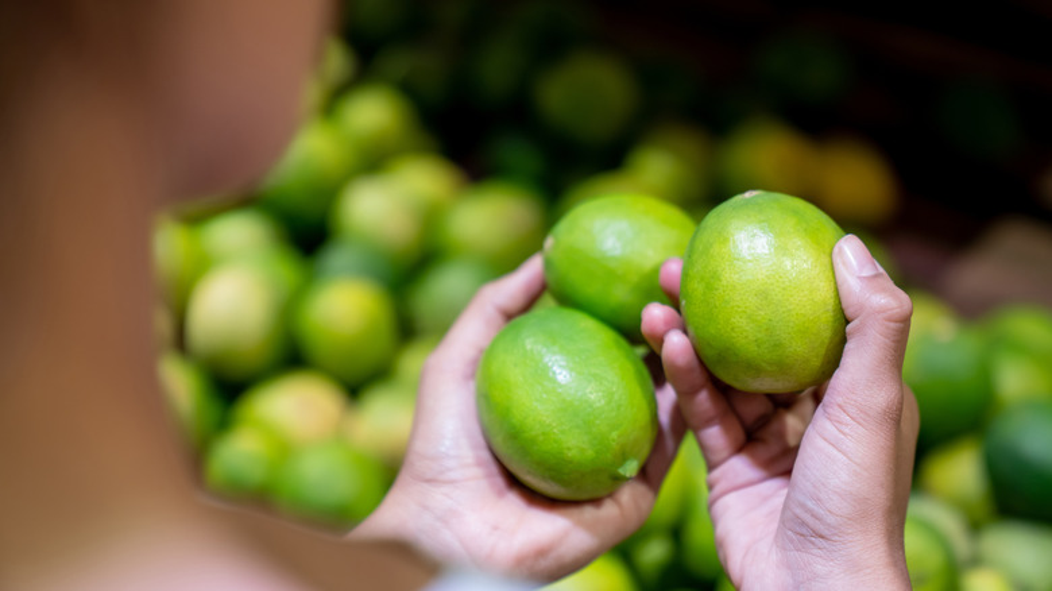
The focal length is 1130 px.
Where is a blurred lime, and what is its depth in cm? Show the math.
Pixel: (614, 257)
Edges: (556, 298), (679, 208)
Size in the image = sqrt((679 - 556)^2 + (298 - 208)^2) = 152 px
Physical size: about 5.1 cm
Distance from the camera = focal length * physical size / size in the image = 1130 * 5.1 / 152 = 37.9 cm
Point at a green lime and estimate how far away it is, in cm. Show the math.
Pixel: (765, 293)
Edges: (753, 192), (776, 391)
Size in the image = sqrt((776 - 753)^2 + (391 - 192)^2) = 200 px
Physical size: about 5.9 cm
Distance from the camera = focal length * physical size / size in the image = 1130 * 5.9 / 200 = 33.3 cm
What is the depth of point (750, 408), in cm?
39.6
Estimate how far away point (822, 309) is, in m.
0.328
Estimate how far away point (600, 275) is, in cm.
37.9
